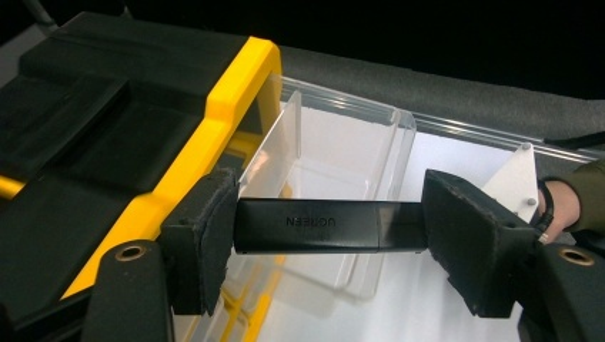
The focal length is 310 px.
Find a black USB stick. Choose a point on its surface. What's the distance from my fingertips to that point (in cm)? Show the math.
Where the fingertips would meet: at (329, 191), depth ≈ 11.4 cm
Black USB stick: at (283, 225), depth ≈ 8.7 cm
Ahead = object depth − fingertip depth = 8.7 − 11.4 = -2.7 cm
Right of the fingertips ≈ -1.5 cm
Down from the fingertips ≈ 0.8 cm
Total distance = √(ahead² + right² + down²) = √((-2.7)² + (-1.5)² + 0.8²) = 3.2 cm
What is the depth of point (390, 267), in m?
0.428
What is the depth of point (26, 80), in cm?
18.7
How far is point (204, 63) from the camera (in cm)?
18.4
